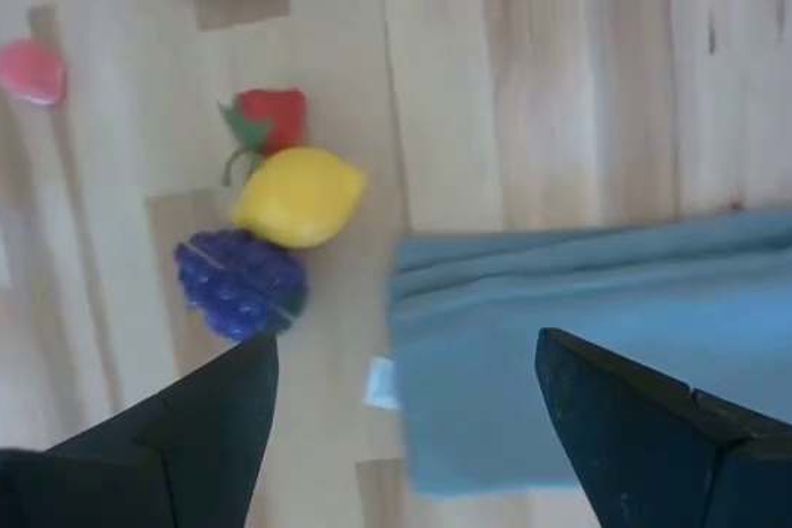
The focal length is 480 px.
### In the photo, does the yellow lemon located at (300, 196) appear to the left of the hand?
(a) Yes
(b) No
(a) Yes

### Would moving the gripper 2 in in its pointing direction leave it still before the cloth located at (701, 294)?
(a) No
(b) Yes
(b) Yes

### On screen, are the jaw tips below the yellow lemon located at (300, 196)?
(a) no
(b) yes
(b) yes

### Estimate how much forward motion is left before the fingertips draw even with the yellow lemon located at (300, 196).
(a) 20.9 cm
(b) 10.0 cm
(b) 10.0 cm

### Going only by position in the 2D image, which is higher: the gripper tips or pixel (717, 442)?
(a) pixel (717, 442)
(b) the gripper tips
(b) the gripper tips

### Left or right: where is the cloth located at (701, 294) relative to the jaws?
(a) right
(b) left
(a) right

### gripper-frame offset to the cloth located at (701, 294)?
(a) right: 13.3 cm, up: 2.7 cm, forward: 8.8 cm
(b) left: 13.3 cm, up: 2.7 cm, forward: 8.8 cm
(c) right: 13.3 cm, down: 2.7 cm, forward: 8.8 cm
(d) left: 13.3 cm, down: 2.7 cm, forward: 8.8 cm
(c) right: 13.3 cm, down: 2.7 cm, forward: 8.8 cm

